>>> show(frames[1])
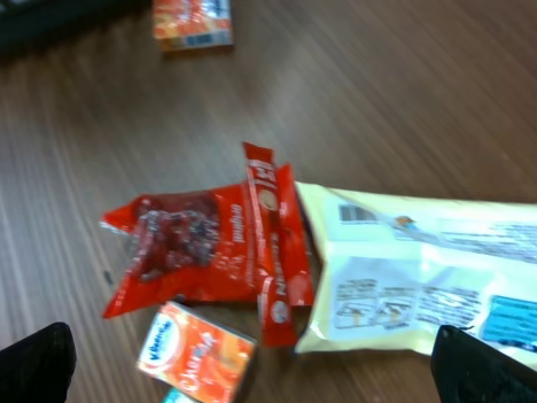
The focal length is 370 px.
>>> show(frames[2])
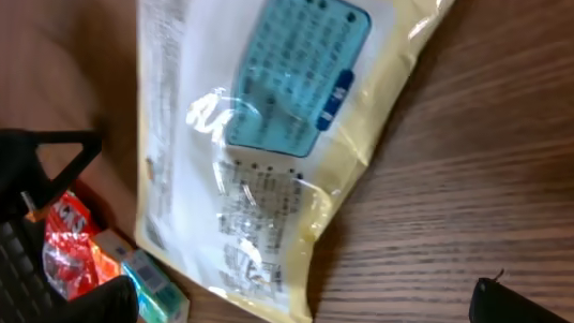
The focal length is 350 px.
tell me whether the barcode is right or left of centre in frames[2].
left
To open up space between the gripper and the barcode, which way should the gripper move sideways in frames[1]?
left
